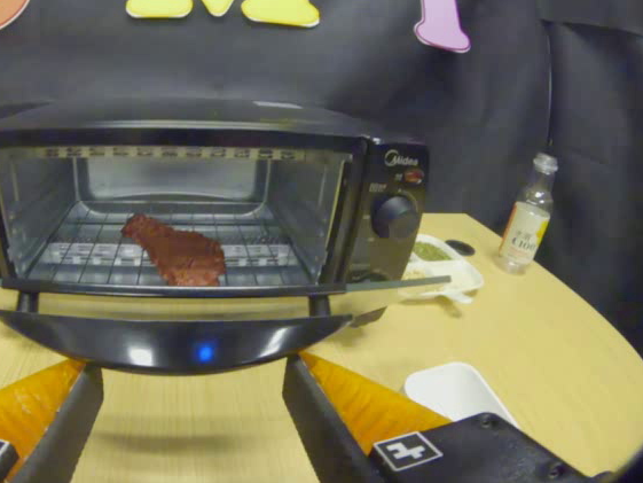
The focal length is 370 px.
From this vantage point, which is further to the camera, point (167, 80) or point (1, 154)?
point (167, 80)

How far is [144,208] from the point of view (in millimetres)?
404

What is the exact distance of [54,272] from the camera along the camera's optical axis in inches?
9.76

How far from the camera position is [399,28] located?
619 millimetres

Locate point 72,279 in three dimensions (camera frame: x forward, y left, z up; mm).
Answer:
(249, 198, -40)

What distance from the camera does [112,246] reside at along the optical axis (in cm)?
31.3

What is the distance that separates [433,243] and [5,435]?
54.5 cm

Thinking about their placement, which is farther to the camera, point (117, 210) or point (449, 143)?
point (449, 143)

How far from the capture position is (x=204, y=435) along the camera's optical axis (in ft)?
0.668

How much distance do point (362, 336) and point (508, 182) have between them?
2.533 feet

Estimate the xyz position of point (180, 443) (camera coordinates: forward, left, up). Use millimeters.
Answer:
(191, 76, -152)

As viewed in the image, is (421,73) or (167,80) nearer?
(167,80)

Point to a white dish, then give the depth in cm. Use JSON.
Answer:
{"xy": [457, 392], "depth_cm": 24.7}

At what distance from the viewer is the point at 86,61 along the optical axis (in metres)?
0.442

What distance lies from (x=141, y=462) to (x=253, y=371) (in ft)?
0.405

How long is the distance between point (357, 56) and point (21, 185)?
624 mm

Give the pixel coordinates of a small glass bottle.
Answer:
(526, 216)

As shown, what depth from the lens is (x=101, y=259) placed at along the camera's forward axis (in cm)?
28.8

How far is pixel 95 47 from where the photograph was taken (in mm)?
439

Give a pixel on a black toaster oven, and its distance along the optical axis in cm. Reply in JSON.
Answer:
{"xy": [187, 199], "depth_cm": 43.5}
